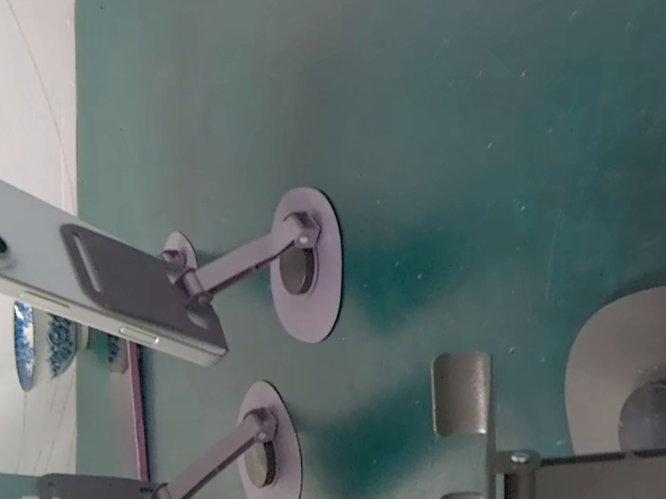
Query: How long would a straight line from the point at (201, 108) to the point at (500, 494) be, in cm? A rough figure will do. Digits only.
Result: 43
Query: I want to know how far the point at (500, 494) is from the camera. Answer in cm. A rough figure will do. Digits only.
Result: 13
Query: i need the depth for the point at (337, 296)
Answer in cm. A rough figure will do. Digits only.
Result: 34
Query: How far from the camera would you say the point at (422, 170) is, in cm? A rough figure will do. Digits only.
Result: 28
Query: distance from camera to the point at (614, 356), in cm? A rough figure will do. Digits only.
Result: 19
Query: Determine the distance from the point at (337, 296) to the point at (422, 170). Answer in cm. A rough figure will do. Digits only.
Result: 9
